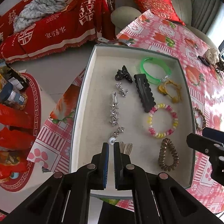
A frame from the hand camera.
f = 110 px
| point-to-point distance the silver star clip near <114, 110>–the shallow white tray near <83, 96> | 0.060 m. |
| the shallow white tray near <83, 96> range from camera | 0.181 m. |
| line length the surface at <172, 156> to the surface at <179, 120> | 0.074 m. |
| spatial distance the surface at <125, 91> to the surface at <170, 39> | 0.331 m. |
| the silver star clip near <114, 110> depth from viewpoint | 0.185 m. |
| the surface at <86, 161> distance to camera | 0.164 m. |
